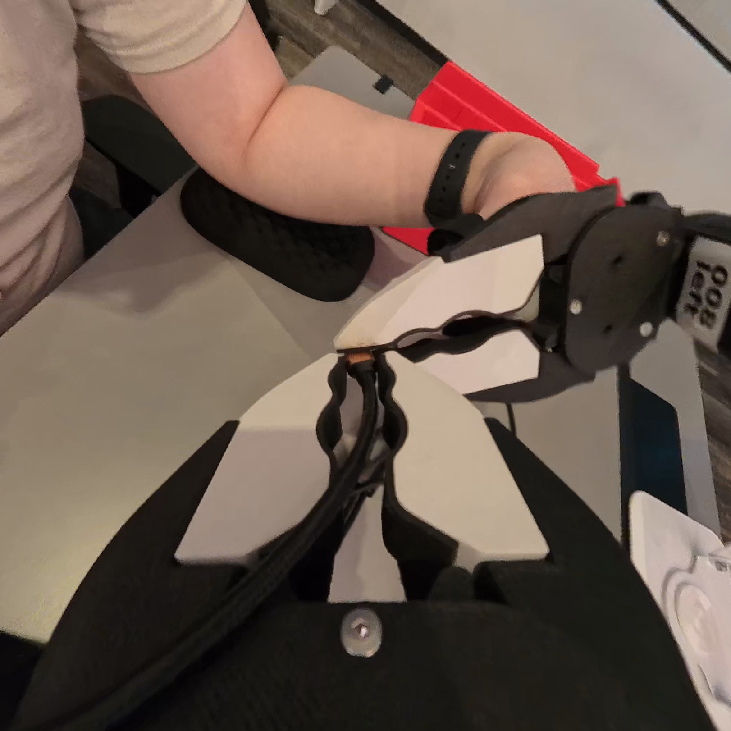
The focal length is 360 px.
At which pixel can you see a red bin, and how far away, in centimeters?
(496, 111), 48.0 centimeters

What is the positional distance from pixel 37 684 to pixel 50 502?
0.764ft

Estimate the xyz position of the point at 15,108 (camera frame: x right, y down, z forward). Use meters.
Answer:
(-0.201, -0.146, 0.215)

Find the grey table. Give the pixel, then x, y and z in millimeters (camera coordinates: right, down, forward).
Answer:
(75, 391), at (-199, 19, 249)

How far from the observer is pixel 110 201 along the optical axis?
44.19 inches

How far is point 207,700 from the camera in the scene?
42 millimetres

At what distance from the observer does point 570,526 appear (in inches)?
2.64

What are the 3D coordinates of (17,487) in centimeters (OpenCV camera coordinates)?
(-21.0, 7.5, 21.7)

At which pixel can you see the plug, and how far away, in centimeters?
[358, 359], 14.7 centimeters

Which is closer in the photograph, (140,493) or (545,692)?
(545,692)

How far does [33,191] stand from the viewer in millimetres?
258

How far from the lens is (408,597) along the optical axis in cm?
27.6

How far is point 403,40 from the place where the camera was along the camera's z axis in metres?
2.290

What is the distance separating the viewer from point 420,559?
2.73 inches

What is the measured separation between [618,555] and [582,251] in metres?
0.123

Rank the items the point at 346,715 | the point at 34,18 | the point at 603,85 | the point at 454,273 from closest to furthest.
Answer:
1. the point at 346,715
2. the point at 454,273
3. the point at 34,18
4. the point at 603,85

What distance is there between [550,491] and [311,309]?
0.995 ft

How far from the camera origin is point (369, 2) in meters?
2.230

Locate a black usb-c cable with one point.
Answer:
[368,410]

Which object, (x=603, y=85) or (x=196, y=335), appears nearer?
(x=196, y=335)

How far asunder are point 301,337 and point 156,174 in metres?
0.310
